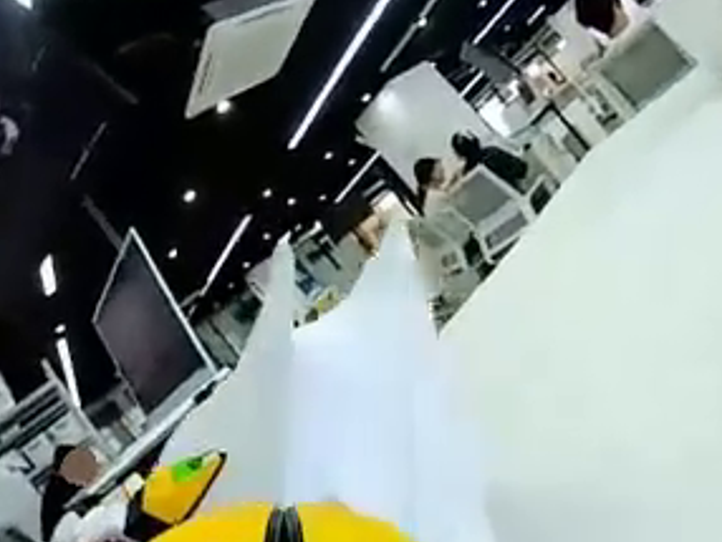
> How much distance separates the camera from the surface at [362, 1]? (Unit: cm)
432.4 cm or so.
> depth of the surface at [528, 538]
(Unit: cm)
20.4 cm.
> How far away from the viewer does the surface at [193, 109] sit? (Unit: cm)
Maybe 346.7 cm.
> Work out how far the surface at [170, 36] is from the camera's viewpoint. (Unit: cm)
About 304.9 cm from the camera.
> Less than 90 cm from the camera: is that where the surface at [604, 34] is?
no
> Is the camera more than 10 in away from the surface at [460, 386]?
yes
